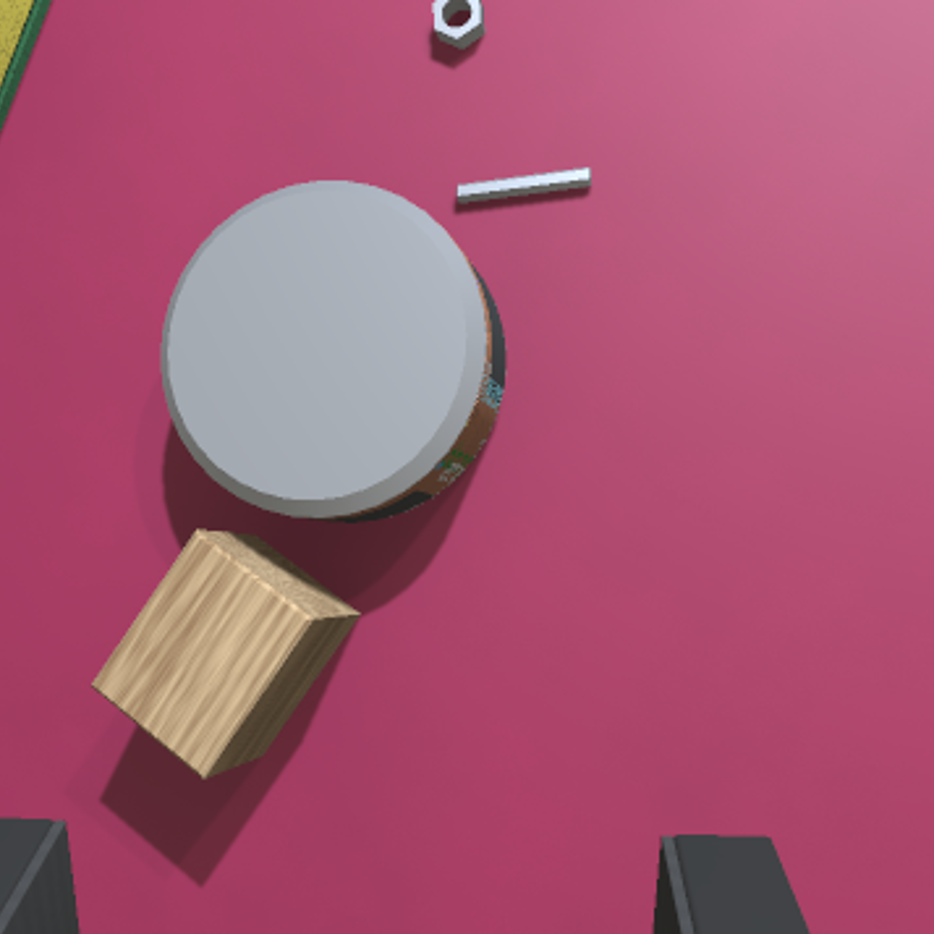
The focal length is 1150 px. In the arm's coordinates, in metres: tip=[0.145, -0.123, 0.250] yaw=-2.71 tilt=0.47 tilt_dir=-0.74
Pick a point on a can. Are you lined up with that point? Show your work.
Can: pixel (333, 354)
Spot straight below the gripper: (599, 691)
Offset right in the picture ≈ -0.063 m
Offset up in the picture ≈ 0.082 m
Picture right, in the arm's axes = (cos(yaw), sin(yaw)) = (cos(-2.71), sin(-2.71)) = (-0.908, -0.418)
Picture up, in the arm's axes = (-sin(yaw), cos(yaw)) = (0.418, -0.908)
Move = offset right × picture right + offset up × picture up = -0.063 × (-0.908, -0.418) + 0.082 × (0.418, -0.908) = (0.091, -0.048) m
Target = tip + move = (0.145, -0.123) + (0.091, -0.048) = (0.236, -0.171) m
Length of the move = √(0.091² + (-0.048)²) = 0.103 m
Lined up (within 0.02 m)? 0.103 ≥ 0.02, so no
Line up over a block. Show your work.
Block: pixel (223, 650)
Spot straight below the gripper: (599, 691)
Offset right in the picture ≈ -0.087 m
Offset up in the picture ≈ 0.009 m
Picture right, in the arm's axes = (cos(yaw), sin(yaw)) = (cos(-2.71), sin(-2.71)) = (-0.908, -0.418)
Picture up, in the arm's axes = (-sin(yaw), cos(yaw)) = (0.418, -0.908)
Move = offset right × picture right + offset up × picture up = -0.087 × (-0.908, -0.418) + 0.009 × (0.418, -0.908) = (0.083, 0.028) m
Target = tip + move = (0.145, -0.123) + (0.083, 0.028) = (0.228, -0.095) m
Length of the move = √(0.083² + 0.028²) = 0.088 m
Lined up to begin with (within 0.02 m)? 0.088 ≥ 0.02, so no
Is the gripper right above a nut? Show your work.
Nut: pixel (461, 32)
Spot straight below the gripper: (599, 691)
Offset right in the picture ≈ -0.040 m
Offset up in the picture ≈ 0.176 m
Picture right, in the arm's axes = (cos(yaw), sin(yaw)) = (cos(-2.71), sin(-2.71)) = (-0.908, -0.418)
Picture up, in the arm's axes = (-sin(yaw), cos(yaw)) = (0.418, -0.908)
Move = offset right × picture right + offset up × picture up = -0.040 × (-0.908, -0.418) + 0.176 × (0.418, -0.908) = (0.110, -0.143) m
Target = tip + move = (0.145, -0.123) + (0.110, -0.143) = (0.255, -0.266) m
Length of the move = √(0.110² + (-0.143)²) = 0.180 m
Lined up (within 0.02 m)? 0.180 ≥ 0.02, so no
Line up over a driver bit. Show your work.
Driver bit: pixel (524, 184)
Spot straight below the gripper: (599, 691)
Offset right in the picture ≈ -0.022 m
Offset up in the picture ≈ 0.134 m
Picture right, in the arm's axes = (cos(yaw), sin(yaw)) = (cos(-2.71), sin(-2.71)) = (-0.908, -0.418)
Picture up, in the arm's axes = (-sin(yaw), cos(yaw)) = (0.418, -0.908)
Move = offset right × picture right + offset up × picture up = -0.022 × (-0.908, -0.418) + 0.134 × (0.418, -0.908) = (0.076, -0.112) m
Target = tip + move = (0.145, -0.123) + (0.076, -0.112) = (0.221, -0.235) m
Length of the move = √(0.076² + (-0.112)²) = 0.135 m
Lined up to begin with (within 0.02 m)? 0.135 ≥ 0.02, so no
